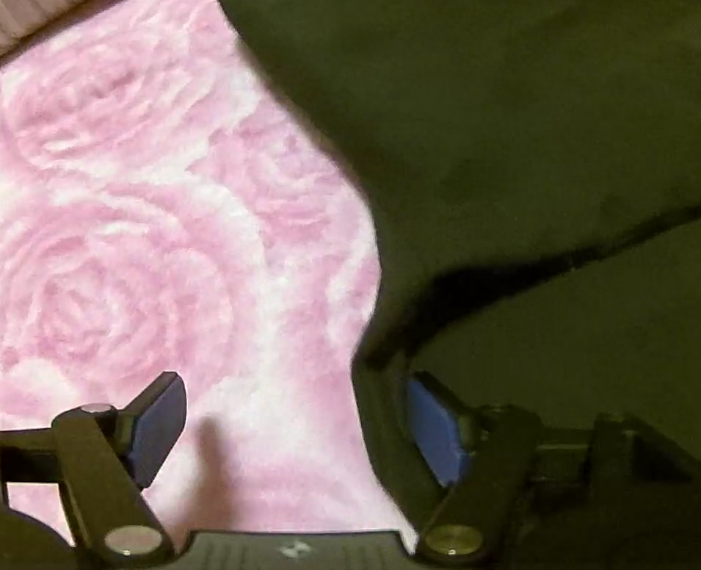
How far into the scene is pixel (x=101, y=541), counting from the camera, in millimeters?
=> 61
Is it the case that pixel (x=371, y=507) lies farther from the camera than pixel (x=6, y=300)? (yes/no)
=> no
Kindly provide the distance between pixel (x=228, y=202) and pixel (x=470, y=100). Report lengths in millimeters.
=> 103
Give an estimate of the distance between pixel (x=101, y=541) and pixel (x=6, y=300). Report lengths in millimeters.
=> 187
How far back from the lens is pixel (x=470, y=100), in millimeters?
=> 201
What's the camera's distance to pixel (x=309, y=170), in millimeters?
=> 214
